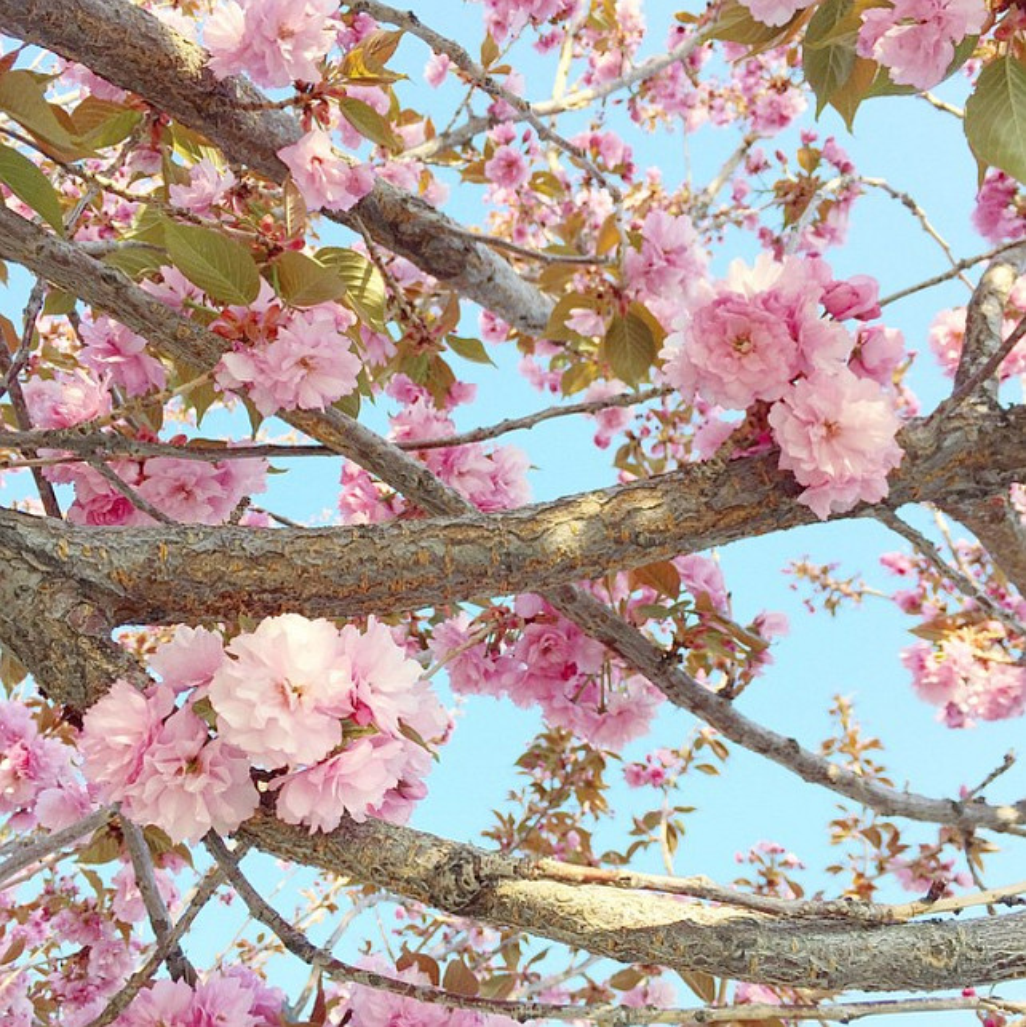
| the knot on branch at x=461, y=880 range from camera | 442 mm. |
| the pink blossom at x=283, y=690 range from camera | 410 mm. |
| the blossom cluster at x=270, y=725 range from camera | 405 mm. |
